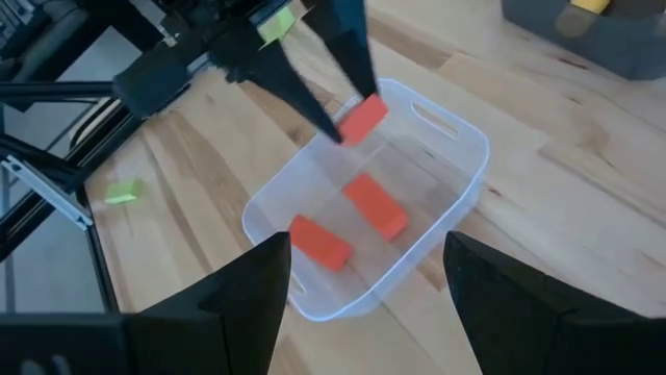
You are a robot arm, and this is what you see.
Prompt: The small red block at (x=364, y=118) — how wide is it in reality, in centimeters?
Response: About 1.7 centimeters

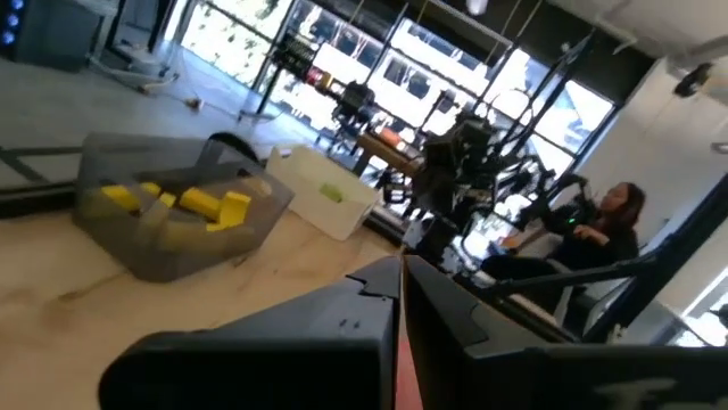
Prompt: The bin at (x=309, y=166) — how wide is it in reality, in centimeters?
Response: About 19.1 centimeters

